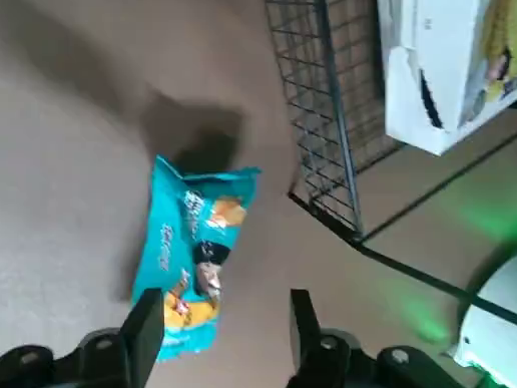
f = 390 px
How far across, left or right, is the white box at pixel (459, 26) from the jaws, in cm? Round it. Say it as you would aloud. right ten centimetres
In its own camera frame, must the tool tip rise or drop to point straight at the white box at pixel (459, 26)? up
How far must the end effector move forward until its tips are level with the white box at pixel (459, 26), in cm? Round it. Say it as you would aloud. four centimetres
